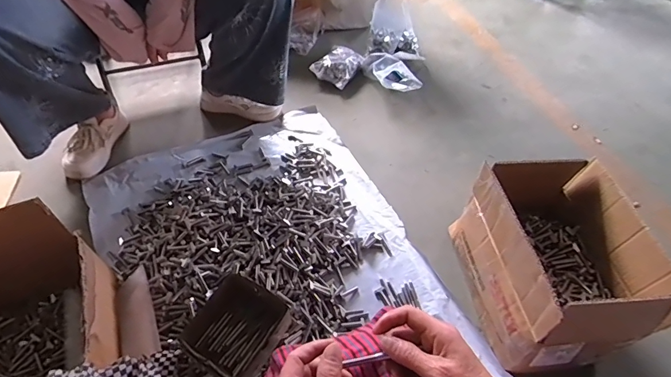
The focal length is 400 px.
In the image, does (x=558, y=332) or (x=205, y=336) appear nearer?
(x=558, y=332)

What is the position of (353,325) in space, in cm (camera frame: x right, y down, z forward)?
(3.8, 29.3, 85.7)

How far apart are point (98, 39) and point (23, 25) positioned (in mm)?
196

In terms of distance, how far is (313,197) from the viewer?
41.20 inches

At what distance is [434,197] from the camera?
3.648ft

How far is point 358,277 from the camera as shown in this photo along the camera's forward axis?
36.86 inches

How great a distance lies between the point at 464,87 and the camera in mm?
1499

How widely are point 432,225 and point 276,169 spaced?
460 millimetres

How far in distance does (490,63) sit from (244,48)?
101.3cm

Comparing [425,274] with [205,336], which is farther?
[425,274]

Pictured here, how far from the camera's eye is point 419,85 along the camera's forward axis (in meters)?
1.40

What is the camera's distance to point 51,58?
32.76 inches

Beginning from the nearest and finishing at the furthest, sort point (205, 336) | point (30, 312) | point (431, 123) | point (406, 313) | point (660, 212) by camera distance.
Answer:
point (406, 313)
point (205, 336)
point (30, 312)
point (660, 212)
point (431, 123)

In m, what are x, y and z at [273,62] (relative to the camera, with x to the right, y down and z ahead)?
(-0.163, -0.328, 1.040)

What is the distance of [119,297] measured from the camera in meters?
0.84

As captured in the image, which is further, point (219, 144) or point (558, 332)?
point (219, 144)

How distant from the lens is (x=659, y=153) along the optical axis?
133.1 centimetres

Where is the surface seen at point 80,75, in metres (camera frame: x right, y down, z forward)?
(-0.630, -0.279, 0.968)

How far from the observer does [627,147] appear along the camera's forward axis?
1335mm

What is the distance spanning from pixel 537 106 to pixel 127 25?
1314 millimetres

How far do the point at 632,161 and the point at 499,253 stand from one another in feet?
2.79

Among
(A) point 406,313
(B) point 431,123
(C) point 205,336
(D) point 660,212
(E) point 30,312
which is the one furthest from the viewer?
(B) point 431,123

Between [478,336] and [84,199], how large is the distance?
3.416 ft
